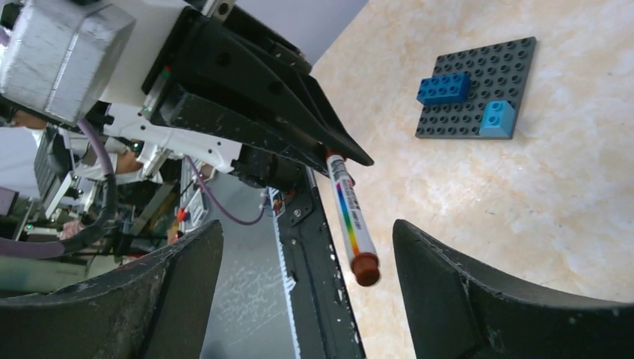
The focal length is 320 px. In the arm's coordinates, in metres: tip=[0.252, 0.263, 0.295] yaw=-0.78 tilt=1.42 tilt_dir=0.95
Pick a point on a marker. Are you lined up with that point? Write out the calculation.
Marker: at (359, 246)
Going straight down, the gripper lands at: (507, 294)
Gap right in the picture: about 0.033 m, after correcting for the viewing angle (in raw pixels, the point is left of the landing spot)
Gap up in the picture: about -0.018 m, after correcting for the viewing angle (in raw pixels, the point is above the landing spot)
Picture right, in the arm's axes = (cos(yaw), sin(yaw)) = (cos(-0.78), sin(-0.78)) = (0.711, -0.703)
Picture up, in the arm's axes = (-sin(yaw), cos(yaw)) = (0.703, 0.711)
Move = gap right * picture right + gap up * picture up = 0.033 * (0.711, -0.703) + (-0.018) * (0.703, 0.711) = (0.011, -0.036) m
New position = tip + move = (0.252, 0.263) + (0.011, -0.036) = (0.263, 0.227) m
Distance to move = sqrt(0.011^2 + (-0.036)^2) = 0.038 m
Lined up (within 0.02 m)? 0.038 >= 0.02, so no
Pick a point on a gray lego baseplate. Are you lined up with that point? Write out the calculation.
Gray lego baseplate: at (496, 63)
Going straight down, the gripper lands at: (507, 294)
Gap right in the picture: about 0.060 m, after correcting for the viewing angle (in raw pixels, the point is left of the landing spot)
Gap up in the picture: about 0.268 m
Picture right, in the arm's axes = (cos(yaw), sin(yaw)) = (cos(-0.78), sin(-0.78)) = (0.711, -0.703)
Picture up, in the arm's axes = (-sin(yaw), cos(yaw)) = (0.703, 0.711)
Move = gap right * picture right + gap up * picture up = 0.060 * (0.711, -0.703) + 0.268 * (0.703, 0.711) = (0.231, 0.148) m
New position = tip + move = (0.252, 0.263) + (0.231, 0.148) = (0.483, 0.411) m
Distance to move = sqrt(0.231^2 + 0.148^2) = 0.274 m
Lined up (within 0.02 m)? 0.274 >= 0.02, so no
